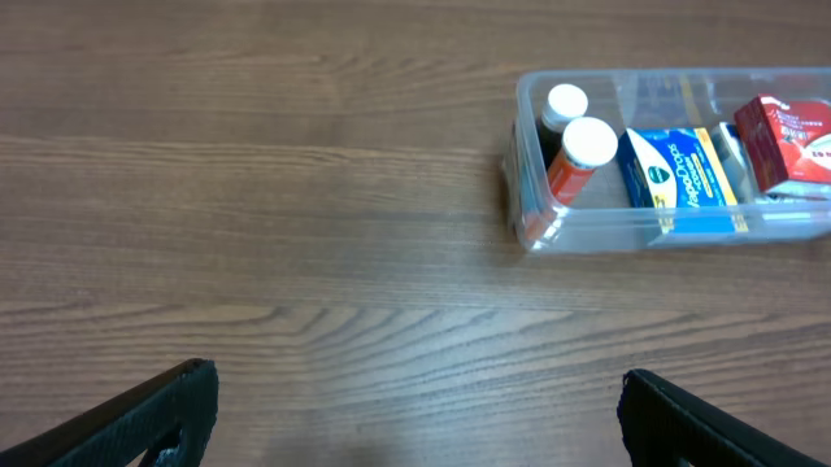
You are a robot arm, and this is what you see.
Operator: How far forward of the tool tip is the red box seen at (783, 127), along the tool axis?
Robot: about 0.288 m
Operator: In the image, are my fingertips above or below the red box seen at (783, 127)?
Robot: below
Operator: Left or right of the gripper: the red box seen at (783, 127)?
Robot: right
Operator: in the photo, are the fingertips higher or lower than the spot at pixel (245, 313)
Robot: lower
